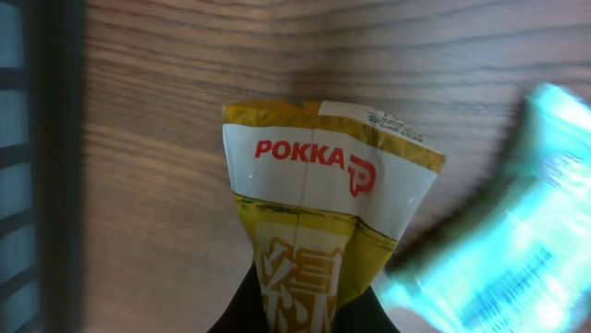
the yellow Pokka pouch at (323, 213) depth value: 6.7 centimeters.
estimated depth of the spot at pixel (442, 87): 13.9 centimeters.
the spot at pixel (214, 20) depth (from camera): 15.6 centimeters.
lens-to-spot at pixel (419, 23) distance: 13.5 centimeters.
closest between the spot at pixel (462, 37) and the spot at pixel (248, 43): The spot at pixel (462, 37).
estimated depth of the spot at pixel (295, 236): 6.5 centimeters.
